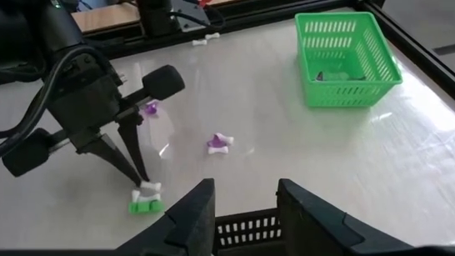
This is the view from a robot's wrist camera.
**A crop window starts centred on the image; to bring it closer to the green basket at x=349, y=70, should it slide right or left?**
right

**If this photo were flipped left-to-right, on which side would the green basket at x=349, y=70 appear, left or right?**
left

